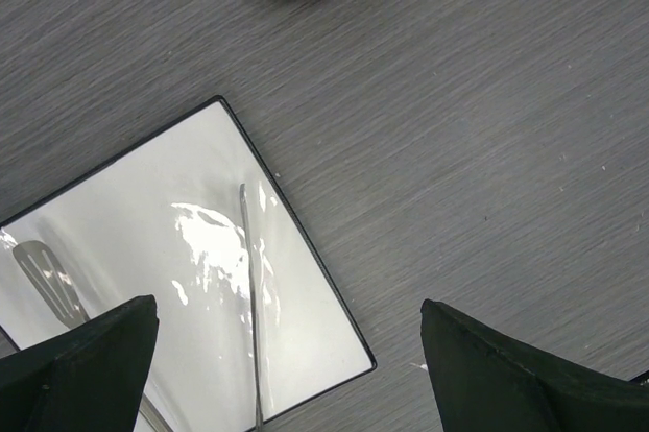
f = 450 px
Distance from the claw tips to the plate at 307,313 is estimated at 17.3 cm.
